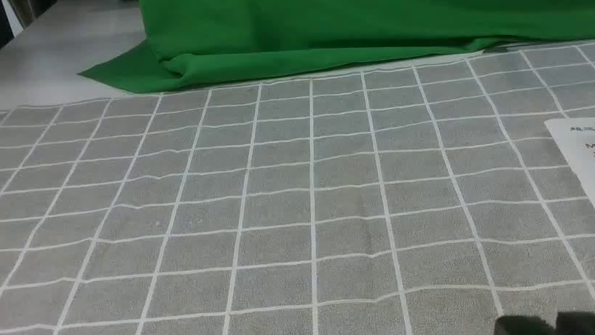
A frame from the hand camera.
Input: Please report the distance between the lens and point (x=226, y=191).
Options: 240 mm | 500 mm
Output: 500 mm
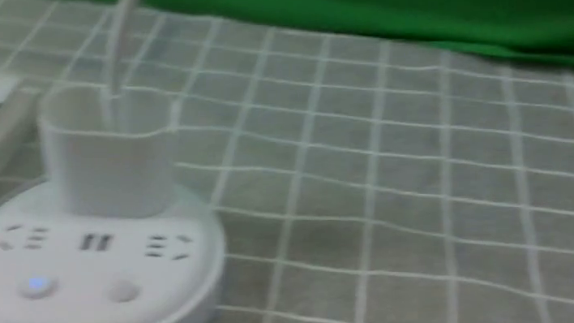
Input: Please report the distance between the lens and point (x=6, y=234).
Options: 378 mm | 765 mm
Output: 378 mm
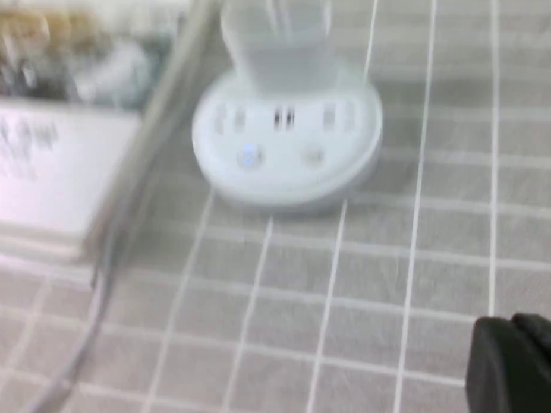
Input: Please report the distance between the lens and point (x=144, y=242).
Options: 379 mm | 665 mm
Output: 379 mm
